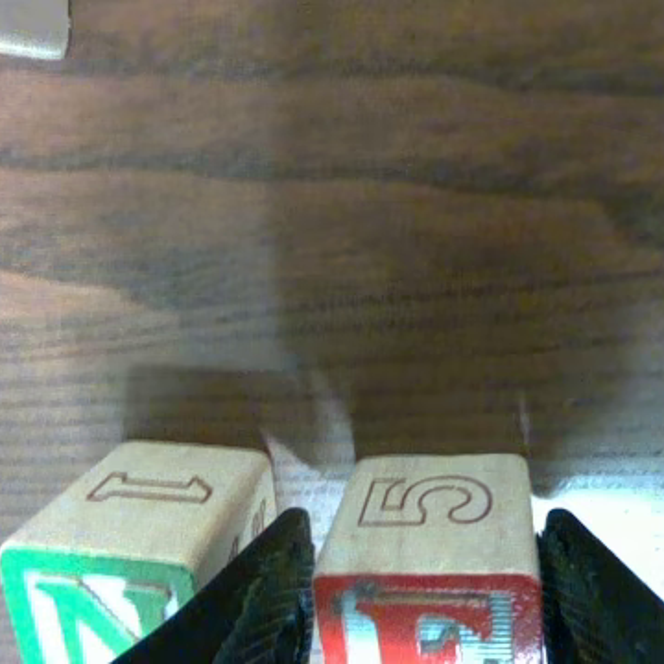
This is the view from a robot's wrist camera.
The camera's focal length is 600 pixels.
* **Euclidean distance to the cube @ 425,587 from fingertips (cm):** 2.0
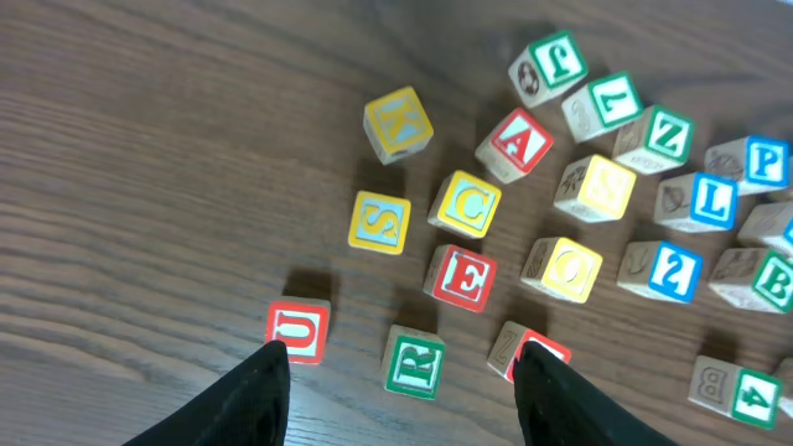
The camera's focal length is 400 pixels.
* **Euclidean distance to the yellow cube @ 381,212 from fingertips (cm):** 12.8
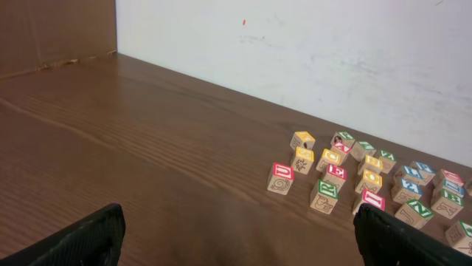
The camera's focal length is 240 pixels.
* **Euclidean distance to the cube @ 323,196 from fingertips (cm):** 26.0
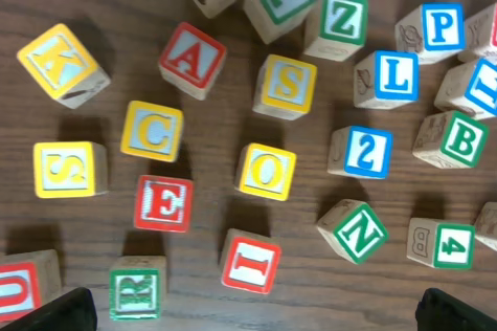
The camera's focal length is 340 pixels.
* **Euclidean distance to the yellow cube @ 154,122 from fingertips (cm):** 13.0
